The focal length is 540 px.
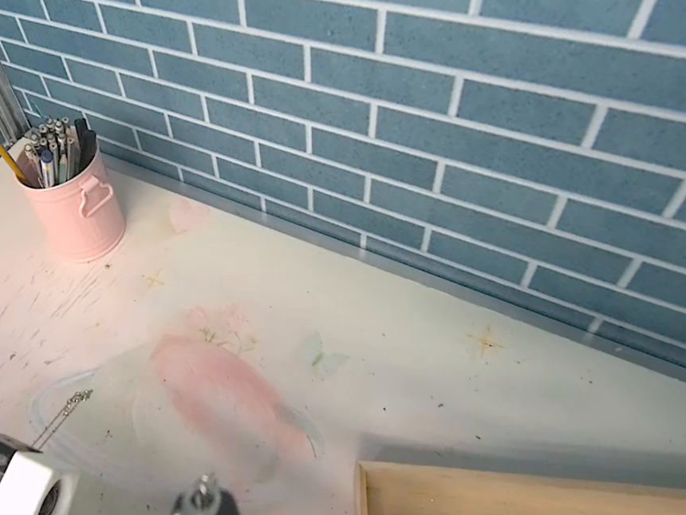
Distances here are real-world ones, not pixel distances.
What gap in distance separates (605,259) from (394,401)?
0.203 metres

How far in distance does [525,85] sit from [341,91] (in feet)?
0.462

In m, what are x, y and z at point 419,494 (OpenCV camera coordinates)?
(0.049, 0.165, 0.454)

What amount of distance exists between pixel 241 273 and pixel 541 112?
31.1 centimetres

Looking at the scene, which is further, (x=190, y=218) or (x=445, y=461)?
(x=190, y=218)

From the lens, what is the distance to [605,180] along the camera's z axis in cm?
46.3

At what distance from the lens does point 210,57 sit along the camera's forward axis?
509 mm

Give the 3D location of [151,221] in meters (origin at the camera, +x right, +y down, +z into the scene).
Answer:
(-0.231, -0.039, 0.620)

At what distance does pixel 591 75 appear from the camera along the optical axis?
1.340 feet

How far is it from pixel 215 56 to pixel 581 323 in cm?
41.4

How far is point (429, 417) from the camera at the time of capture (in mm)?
516

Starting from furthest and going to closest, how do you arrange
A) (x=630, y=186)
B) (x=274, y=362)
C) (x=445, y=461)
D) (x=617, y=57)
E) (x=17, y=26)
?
(x=17, y=26), (x=274, y=362), (x=445, y=461), (x=630, y=186), (x=617, y=57)

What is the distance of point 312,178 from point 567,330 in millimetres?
270

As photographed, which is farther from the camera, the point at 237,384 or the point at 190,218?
the point at 190,218

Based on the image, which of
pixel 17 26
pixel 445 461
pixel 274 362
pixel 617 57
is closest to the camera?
pixel 617 57

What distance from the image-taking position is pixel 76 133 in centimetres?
52.0

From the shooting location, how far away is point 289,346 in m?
0.540

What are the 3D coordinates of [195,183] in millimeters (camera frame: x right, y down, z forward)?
(-189, -88, 668)

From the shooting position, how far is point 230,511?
0.290 ft

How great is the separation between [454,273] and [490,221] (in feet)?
0.274

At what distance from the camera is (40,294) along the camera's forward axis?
1.794ft

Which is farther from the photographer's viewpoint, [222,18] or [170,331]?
[170,331]

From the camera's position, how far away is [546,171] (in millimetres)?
474
